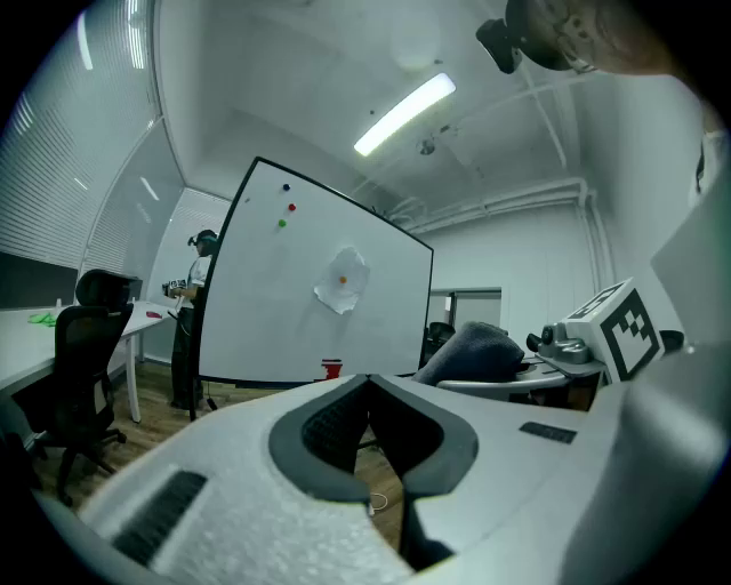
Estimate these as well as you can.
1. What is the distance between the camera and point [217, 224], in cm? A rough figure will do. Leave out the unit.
188
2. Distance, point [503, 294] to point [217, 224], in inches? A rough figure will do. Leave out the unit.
156
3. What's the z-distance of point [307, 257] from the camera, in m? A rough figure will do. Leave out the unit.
0.70
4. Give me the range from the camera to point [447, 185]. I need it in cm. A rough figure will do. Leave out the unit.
269
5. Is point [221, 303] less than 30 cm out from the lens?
no
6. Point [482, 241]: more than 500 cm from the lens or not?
no
